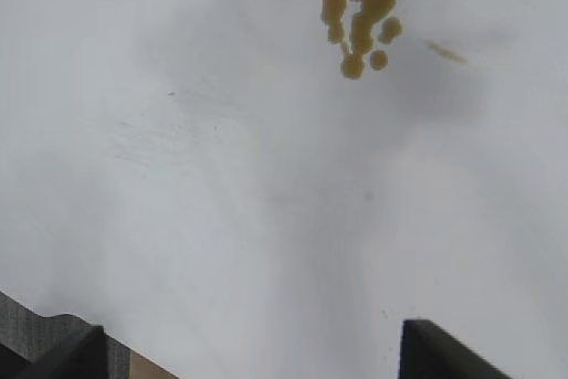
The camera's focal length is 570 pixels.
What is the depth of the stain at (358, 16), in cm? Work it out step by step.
Real size ≈ 4.3 cm
Endpoints: (323, 8), (402, 27)
Apparent size = √((402 − 323)² + (27 − 8)²) = 81 px
Distance from the camera = focal length × real size / apparent size = 570 × 4.3 / 81 = 30.3 cm
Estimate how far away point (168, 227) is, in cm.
38.7
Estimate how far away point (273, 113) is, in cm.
32.7
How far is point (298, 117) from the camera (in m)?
0.318
